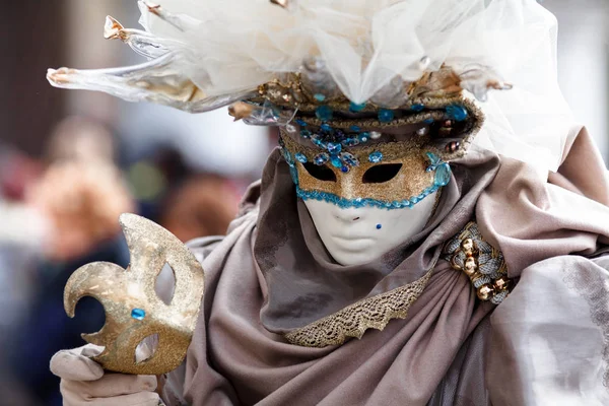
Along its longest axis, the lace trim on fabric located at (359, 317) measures 0.6 ft.
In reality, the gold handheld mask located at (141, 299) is 0.6 ft wide.
